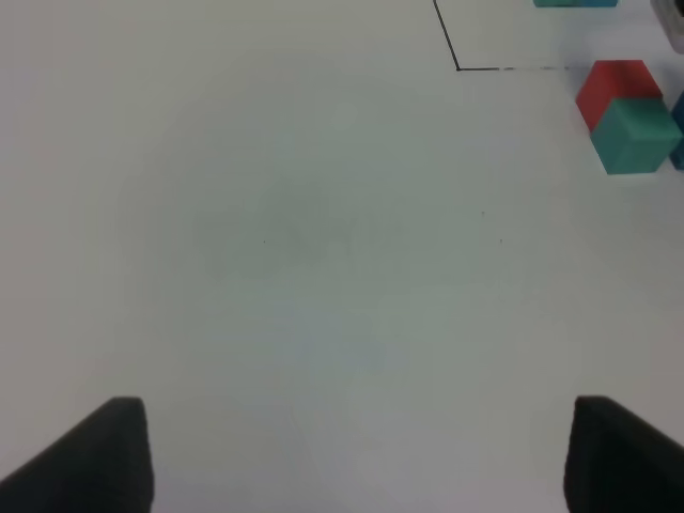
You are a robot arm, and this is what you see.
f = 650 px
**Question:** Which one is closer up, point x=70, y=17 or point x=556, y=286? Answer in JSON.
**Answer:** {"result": "point x=556, y=286"}

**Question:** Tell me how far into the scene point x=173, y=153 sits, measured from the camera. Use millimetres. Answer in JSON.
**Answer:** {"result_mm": 455}

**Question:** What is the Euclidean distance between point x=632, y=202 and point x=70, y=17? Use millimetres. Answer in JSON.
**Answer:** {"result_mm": 457}

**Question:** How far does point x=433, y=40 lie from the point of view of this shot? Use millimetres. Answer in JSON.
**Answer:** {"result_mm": 556}

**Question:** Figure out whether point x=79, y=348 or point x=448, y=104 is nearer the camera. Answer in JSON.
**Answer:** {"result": "point x=79, y=348"}

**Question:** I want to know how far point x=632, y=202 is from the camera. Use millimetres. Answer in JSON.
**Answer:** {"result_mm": 472}

